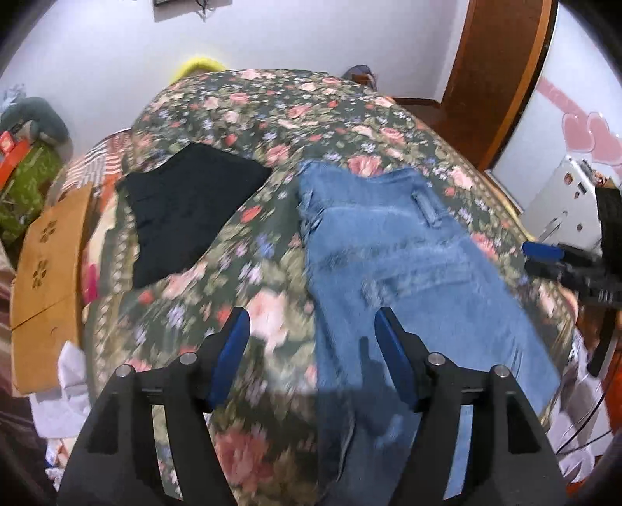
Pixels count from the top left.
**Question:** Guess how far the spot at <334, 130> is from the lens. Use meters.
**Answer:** Approx. 0.404 m

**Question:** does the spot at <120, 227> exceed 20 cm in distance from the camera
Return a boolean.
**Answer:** True

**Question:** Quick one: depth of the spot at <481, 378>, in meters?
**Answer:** Approx. 0.061 m

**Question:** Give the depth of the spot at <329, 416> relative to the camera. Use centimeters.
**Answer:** Approx. 13.3 cm

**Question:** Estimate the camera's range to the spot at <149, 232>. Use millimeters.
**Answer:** Approx. 298 mm

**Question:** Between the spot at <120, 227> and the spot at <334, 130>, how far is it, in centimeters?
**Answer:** Approx. 42.8 cm

